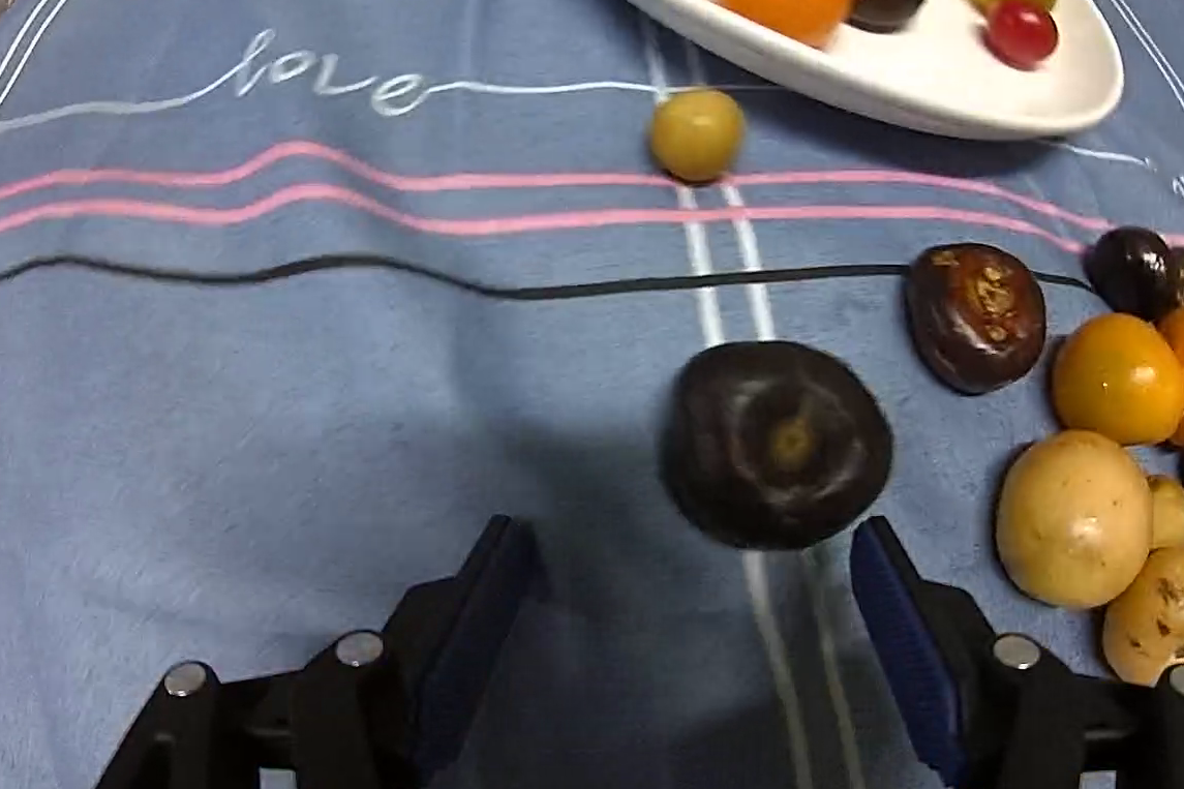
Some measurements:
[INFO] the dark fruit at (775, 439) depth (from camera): 12.4 cm
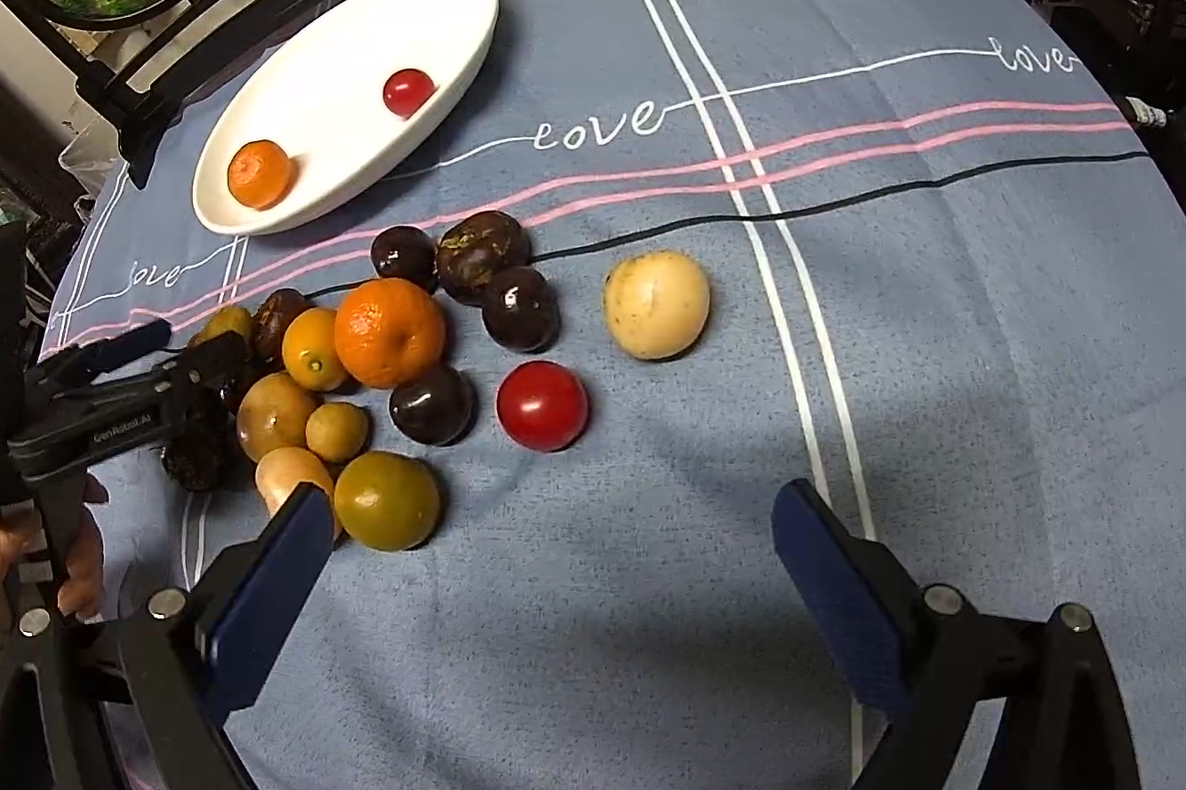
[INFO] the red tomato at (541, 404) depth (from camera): 18.5 cm
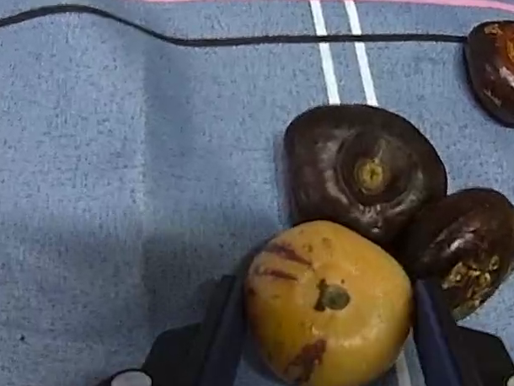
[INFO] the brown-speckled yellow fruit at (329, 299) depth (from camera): 11.0 cm
